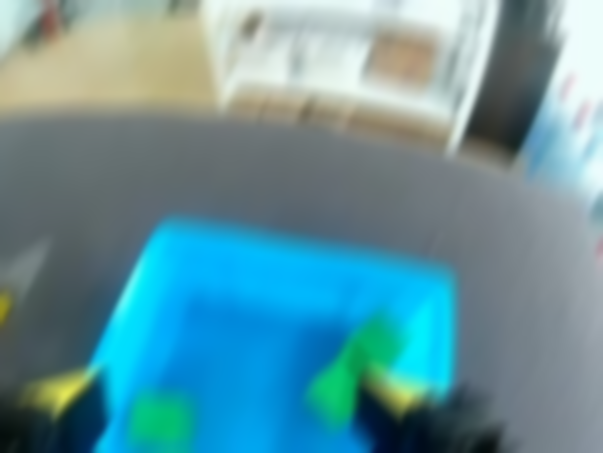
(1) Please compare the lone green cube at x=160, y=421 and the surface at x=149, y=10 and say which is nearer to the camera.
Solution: lone green cube at x=160, y=421
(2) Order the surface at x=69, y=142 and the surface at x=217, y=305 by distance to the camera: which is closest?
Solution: surface at x=217, y=305
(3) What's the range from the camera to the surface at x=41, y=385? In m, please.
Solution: 0.186
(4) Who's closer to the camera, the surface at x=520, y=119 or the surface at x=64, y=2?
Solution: surface at x=520, y=119
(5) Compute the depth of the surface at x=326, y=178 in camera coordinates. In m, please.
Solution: 0.310
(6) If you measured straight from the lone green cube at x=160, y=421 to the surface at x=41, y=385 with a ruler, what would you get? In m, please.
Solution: 0.125
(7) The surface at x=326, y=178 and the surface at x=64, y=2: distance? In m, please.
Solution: 4.215
